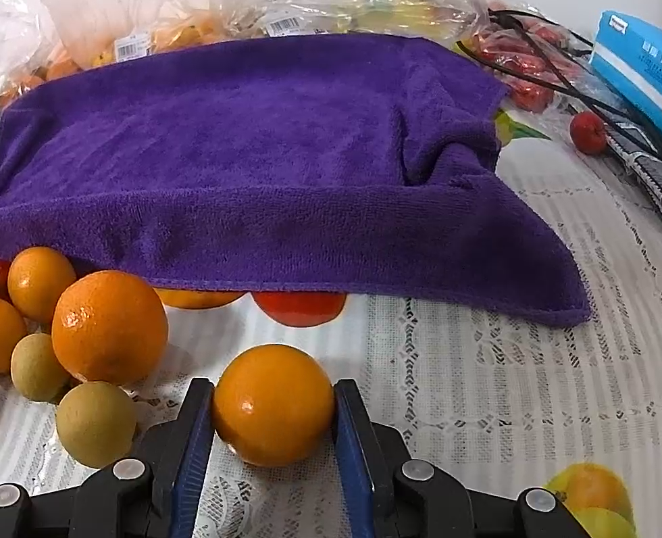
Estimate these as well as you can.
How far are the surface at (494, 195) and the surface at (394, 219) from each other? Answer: 3.6 cm
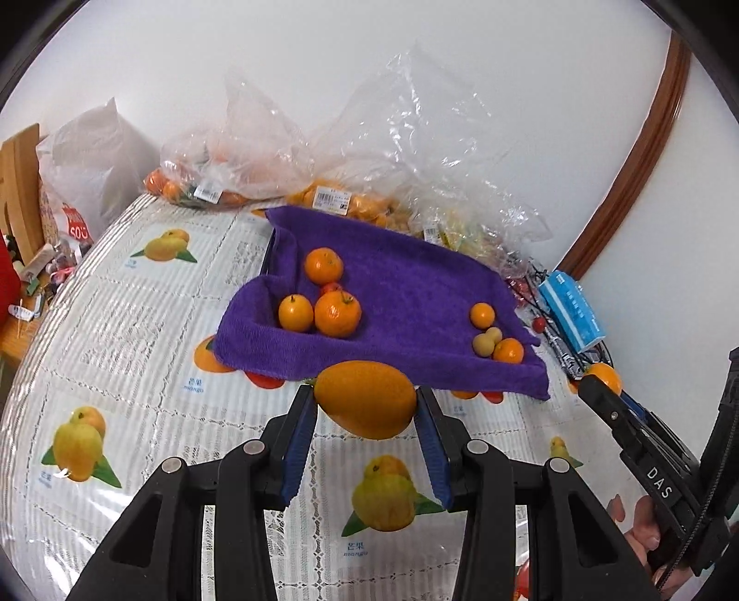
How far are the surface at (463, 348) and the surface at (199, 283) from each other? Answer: 30.2 cm
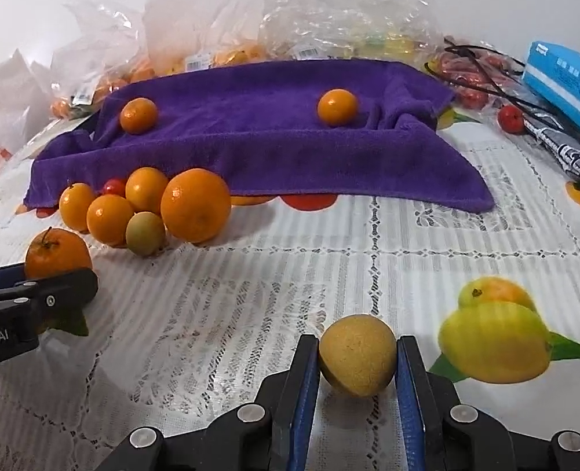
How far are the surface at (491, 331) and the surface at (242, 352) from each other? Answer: 10.8 cm
